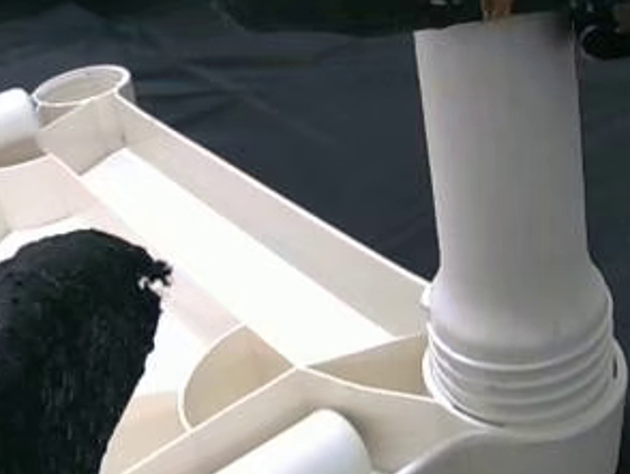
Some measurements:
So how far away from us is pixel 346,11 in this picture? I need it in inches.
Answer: Maybe 6 in.
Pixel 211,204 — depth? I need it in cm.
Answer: Depth: 40 cm.
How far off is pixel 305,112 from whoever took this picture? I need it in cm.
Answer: The depth is 47 cm.
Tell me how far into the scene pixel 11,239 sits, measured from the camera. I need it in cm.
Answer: I'd estimate 41 cm.
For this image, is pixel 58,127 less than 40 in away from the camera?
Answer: yes
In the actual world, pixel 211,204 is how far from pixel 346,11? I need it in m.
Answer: Roughly 0.24 m in a straight line.
